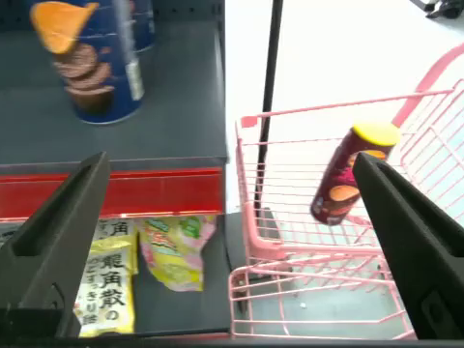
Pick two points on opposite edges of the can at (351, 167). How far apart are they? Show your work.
Real span ≈ 18.1 cm
Edge pixels: (315, 219), (382, 123)
Span in the image = √((382 − 315)² + (219 − 123)²) = 117 px
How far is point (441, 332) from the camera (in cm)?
7.3
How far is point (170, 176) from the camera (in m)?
0.250
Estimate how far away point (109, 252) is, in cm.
56.1
